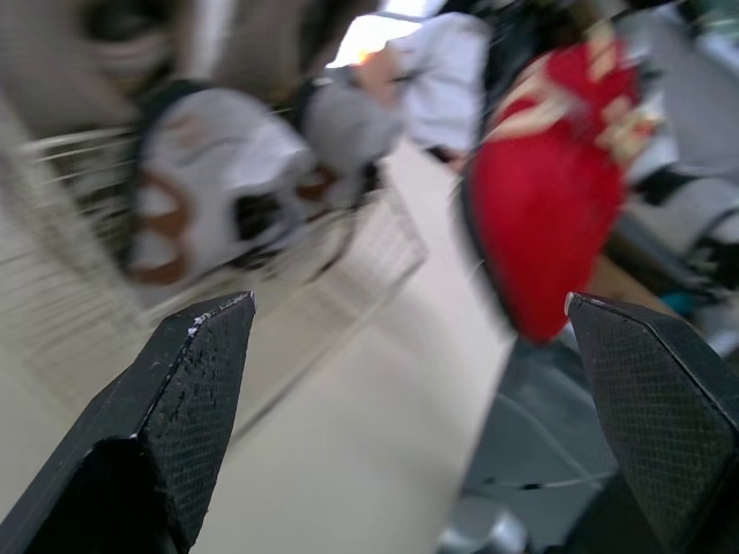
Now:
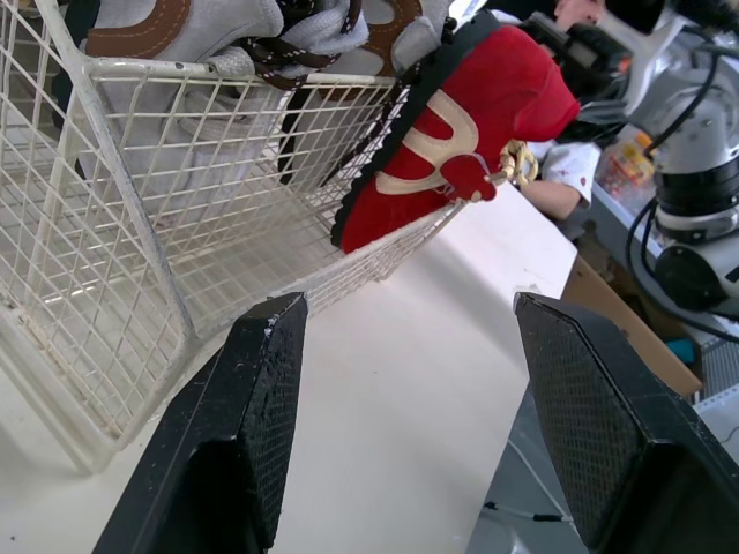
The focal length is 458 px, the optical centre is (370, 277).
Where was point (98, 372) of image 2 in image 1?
hidden
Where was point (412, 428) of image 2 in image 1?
[395, 445]
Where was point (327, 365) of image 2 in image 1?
[323, 407]
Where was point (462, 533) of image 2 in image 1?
[439, 520]
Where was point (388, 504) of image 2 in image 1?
[379, 507]
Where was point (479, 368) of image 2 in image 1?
[451, 382]
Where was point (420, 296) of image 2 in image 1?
[397, 328]
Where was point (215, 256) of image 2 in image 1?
hidden
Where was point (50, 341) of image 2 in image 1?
hidden
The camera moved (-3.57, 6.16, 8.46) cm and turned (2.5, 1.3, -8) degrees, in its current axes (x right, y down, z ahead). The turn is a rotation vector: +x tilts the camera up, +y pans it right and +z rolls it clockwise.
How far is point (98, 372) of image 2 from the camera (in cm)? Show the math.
In image 1: hidden, so can't triangulate
Estimated depth ≈ 20.3 cm
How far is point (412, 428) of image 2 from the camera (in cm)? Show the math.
In image 1: (395, 445)
Lens distortion: small
Without the rotation = (395, 445) rotated by (-2.5, -1.3, 8) degrees = (360, 469)
Disparity in x = 360 − 412 = -52 px
Pixels from centre = 360 − 370 = -10 px
Depth = (focal length × move right − pixels from centre × move ahead) / disparity = (458 × (-3.57) − (-10) × 8.46) / (-52) = (-1635.06 − (-84.6)) / (-52) = -1550.46 / (-52) = 29.8 cm
